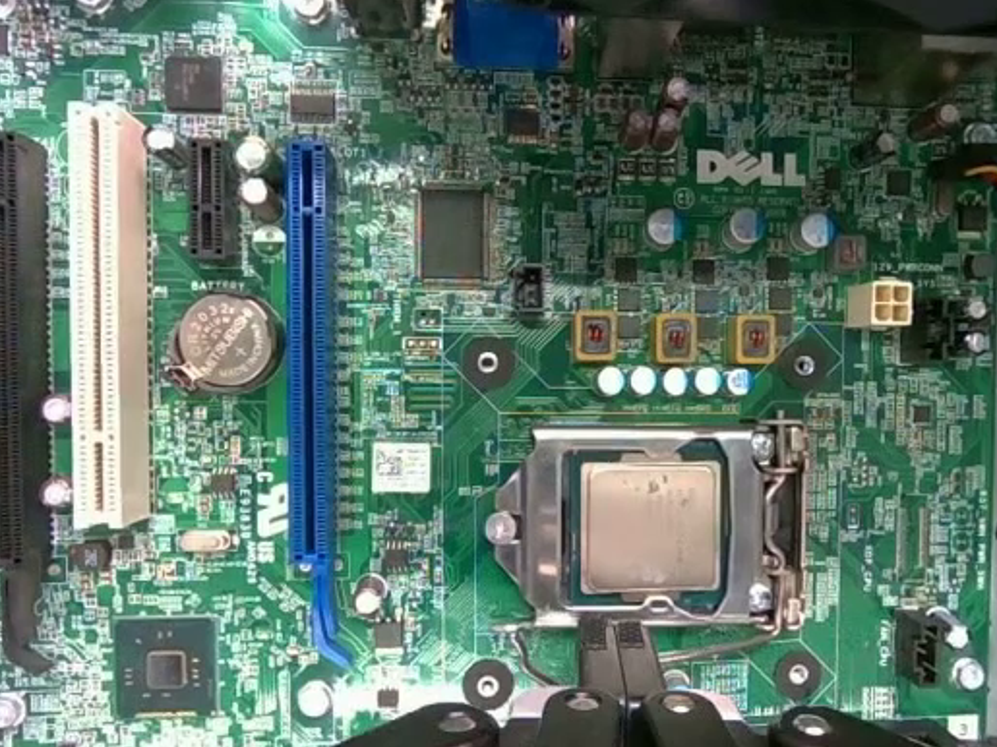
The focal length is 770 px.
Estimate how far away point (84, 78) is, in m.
0.166
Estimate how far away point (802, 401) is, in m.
0.185
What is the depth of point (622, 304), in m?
0.179
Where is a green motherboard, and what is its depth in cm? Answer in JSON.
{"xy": [513, 250], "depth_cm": 17.7}
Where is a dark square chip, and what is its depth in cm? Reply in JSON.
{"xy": [190, 76], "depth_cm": 16.8}
